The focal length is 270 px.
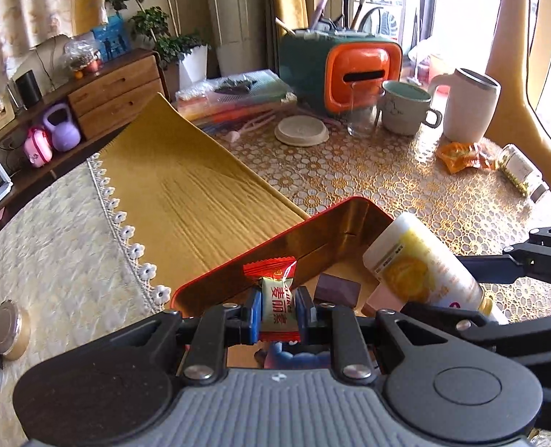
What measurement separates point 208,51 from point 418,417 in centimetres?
177.9

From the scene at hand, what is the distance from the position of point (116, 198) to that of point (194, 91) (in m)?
0.231

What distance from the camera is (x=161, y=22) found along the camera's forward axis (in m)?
1.096

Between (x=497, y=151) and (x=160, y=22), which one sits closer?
(x=497, y=151)

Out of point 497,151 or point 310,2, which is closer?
point 497,151

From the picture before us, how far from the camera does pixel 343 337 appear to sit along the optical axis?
0.252ft

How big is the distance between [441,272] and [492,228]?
0.243 meters

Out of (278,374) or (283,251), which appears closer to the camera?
(278,374)

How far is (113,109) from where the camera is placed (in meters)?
1.136

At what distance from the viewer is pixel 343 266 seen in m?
0.248

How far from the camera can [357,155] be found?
0.367 m

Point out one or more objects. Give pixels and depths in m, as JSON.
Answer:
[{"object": "small dark block", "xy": [337, 292], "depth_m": 0.208}, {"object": "red-ended wrapped candy", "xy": [277, 301], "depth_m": 0.137}]

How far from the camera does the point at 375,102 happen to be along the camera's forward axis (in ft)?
1.260

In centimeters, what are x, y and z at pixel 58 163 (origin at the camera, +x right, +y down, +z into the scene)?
(-113.9, -31.9, 105.8)

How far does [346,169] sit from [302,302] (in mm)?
267

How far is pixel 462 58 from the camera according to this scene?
65.76 inches

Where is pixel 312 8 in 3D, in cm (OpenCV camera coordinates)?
(19.9, -116.7, 111.8)

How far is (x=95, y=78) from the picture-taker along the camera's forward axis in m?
0.976
